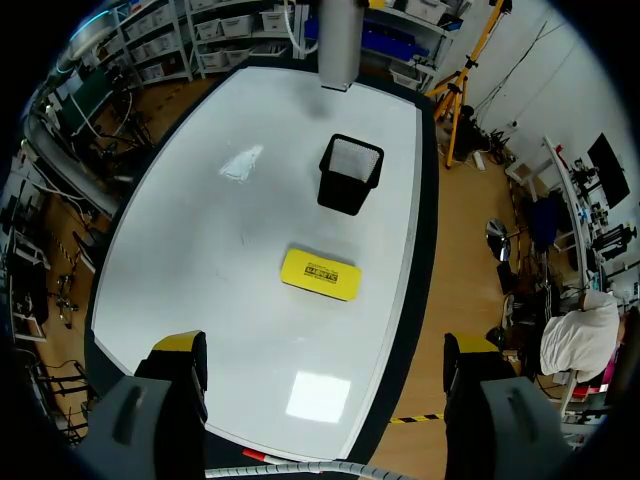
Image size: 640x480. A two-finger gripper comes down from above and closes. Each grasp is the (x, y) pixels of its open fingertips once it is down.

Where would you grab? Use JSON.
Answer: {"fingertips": [[313, 300], [326, 255]]}

